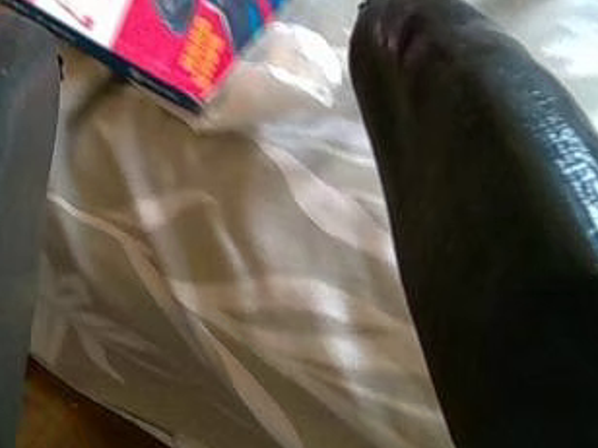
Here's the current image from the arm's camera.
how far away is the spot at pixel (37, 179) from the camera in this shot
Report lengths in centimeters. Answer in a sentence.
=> Looking through the camera, the spot at pixel (37, 179) is about 8.2 cm away.
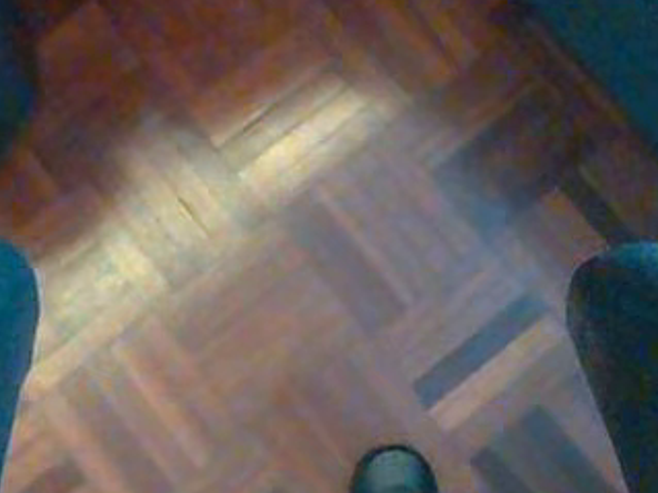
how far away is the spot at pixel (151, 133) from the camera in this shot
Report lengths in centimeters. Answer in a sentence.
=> Looking through the camera, the spot at pixel (151, 133) is about 70.4 cm away.
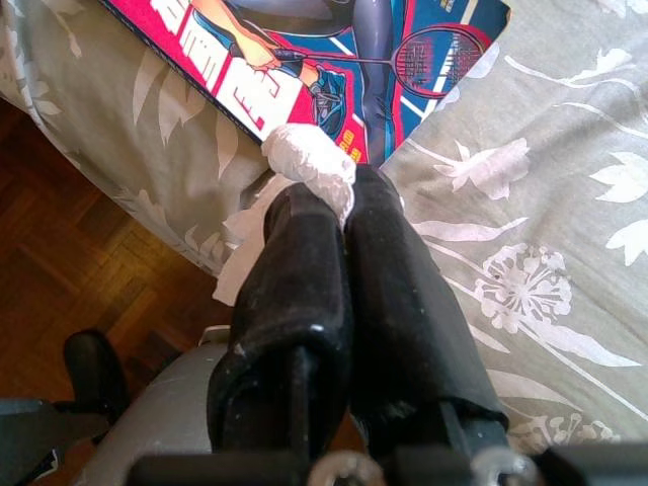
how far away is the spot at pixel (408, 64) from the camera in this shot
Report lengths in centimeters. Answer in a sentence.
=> Looking through the camera, the spot at pixel (408, 64) is about 24.1 cm away.
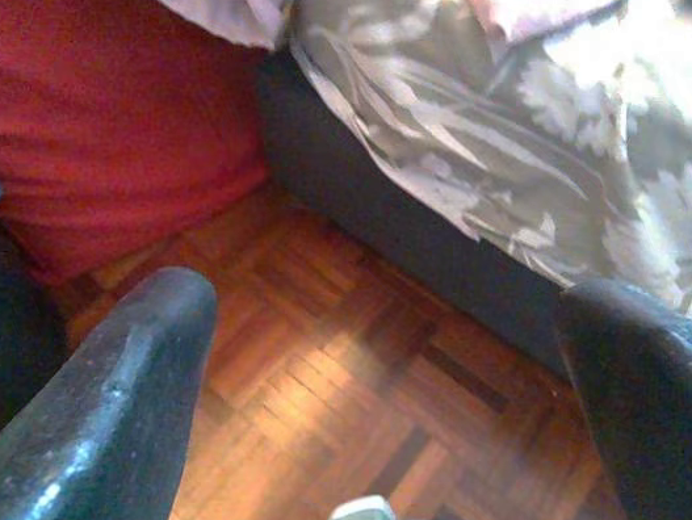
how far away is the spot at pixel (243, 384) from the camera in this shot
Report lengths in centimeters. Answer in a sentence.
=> Looking through the camera, the spot at pixel (243, 384) is about 67.5 cm away.
